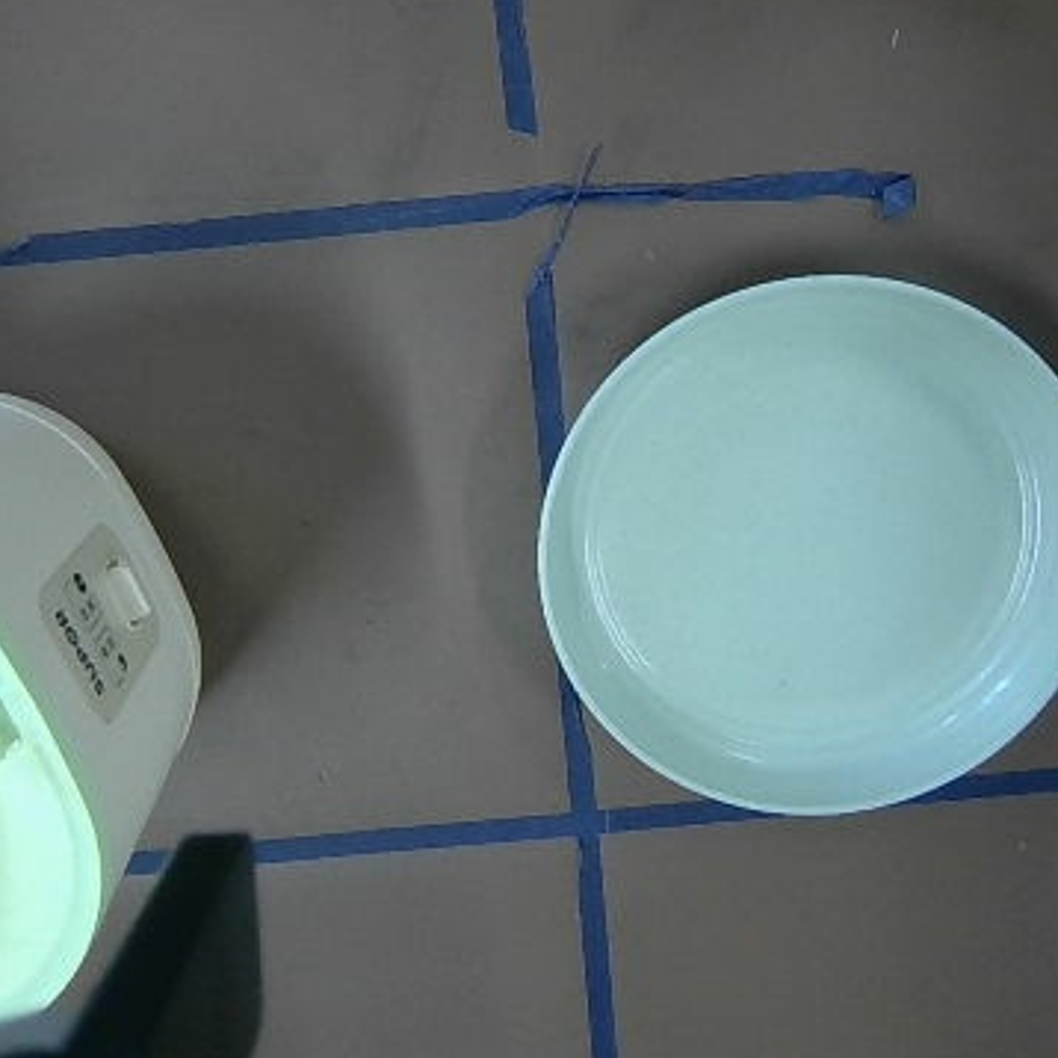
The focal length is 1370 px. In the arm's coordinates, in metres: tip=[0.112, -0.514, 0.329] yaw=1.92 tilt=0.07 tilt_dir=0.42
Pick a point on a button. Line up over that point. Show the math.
Button: pixel (125, 595)
Where the gripper would land: (595, 386)
Error right in the image ≈ -0.149 m
Error up in the image ≈ -0.055 m
Image right, in the arm's axes = (cos(yaw), sin(yaw)) = (cos(1.92), sin(1.92)) = (-0.342, 0.940)
Image up, in the arm's axes = (-sin(yaw), cos(yaw)) = (-0.940, -0.342)
Move = error right · image right + error up · image up = -0.149 · (-0.342, 0.940) + (-0.055) · (-0.940, -0.342) = (0.103, -0.121) m
New position = tip + move = (0.112, -0.514) + (0.103, -0.121) = (0.215, -0.635) m
Distance to move = √(0.103² + (-0.121)²) = 0.159 m
Lined up to begin with (within 0.02 m)? 0.159 ≥ 0.02, so no
